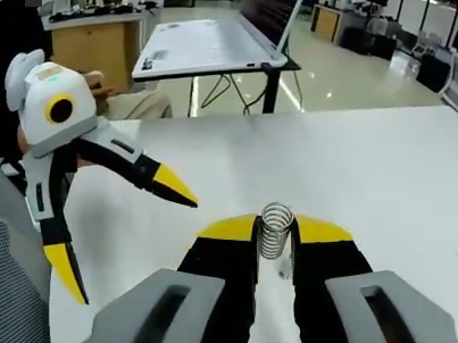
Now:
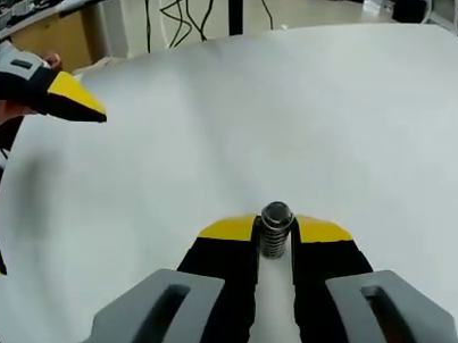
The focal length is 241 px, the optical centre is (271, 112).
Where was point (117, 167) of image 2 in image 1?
[181, 211]
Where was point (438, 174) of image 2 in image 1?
[395, 248]
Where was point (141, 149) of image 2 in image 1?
[199, 201]
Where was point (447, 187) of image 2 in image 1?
[399, 259]
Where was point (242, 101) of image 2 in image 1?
[271, 177]
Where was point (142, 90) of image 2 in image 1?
[197, 151]
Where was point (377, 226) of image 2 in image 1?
hidden
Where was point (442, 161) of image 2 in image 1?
[403, 240]
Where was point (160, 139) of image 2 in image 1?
[213, 196]
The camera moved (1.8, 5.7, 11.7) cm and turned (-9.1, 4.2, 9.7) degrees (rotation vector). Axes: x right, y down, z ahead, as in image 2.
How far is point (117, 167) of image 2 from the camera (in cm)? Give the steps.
In image 1: (181, 211)
Lens distortion: too large to triangulate
Depth ~ 18.3 cm
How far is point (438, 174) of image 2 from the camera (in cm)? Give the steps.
In image 1: (395, 248)
Lens distortion: too large to triangulate
Depth ~ 19.3 cm
